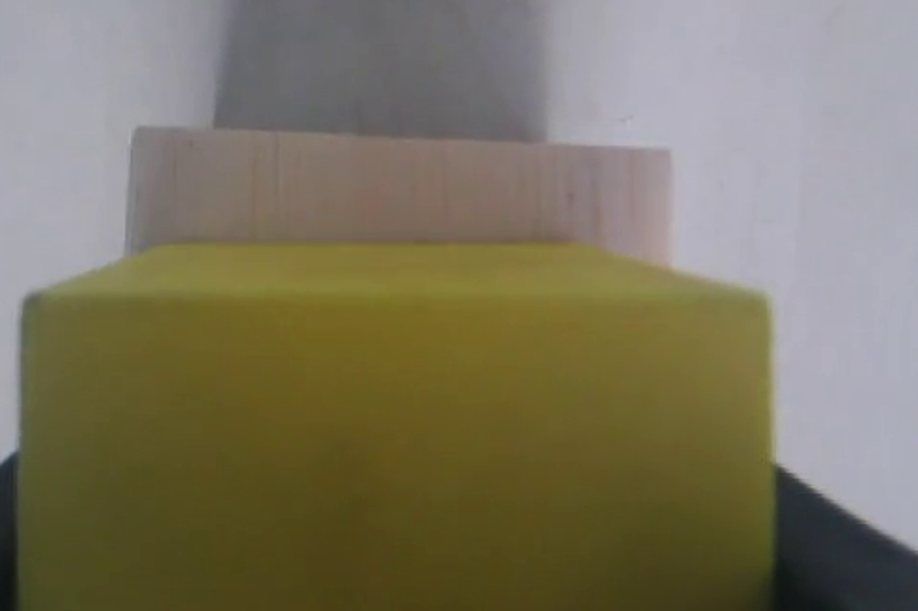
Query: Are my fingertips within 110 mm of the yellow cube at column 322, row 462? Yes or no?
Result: yes
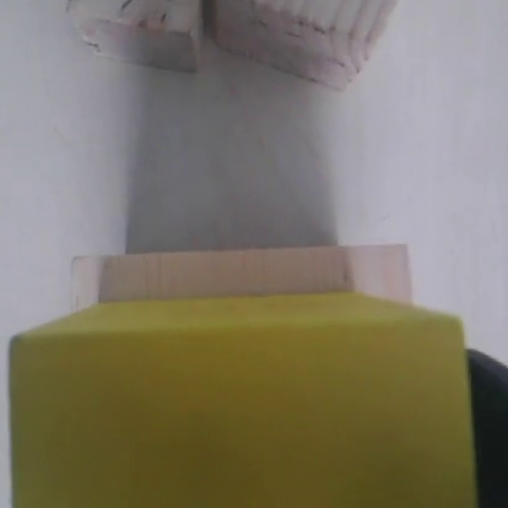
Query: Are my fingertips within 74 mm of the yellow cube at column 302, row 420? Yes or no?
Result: yes
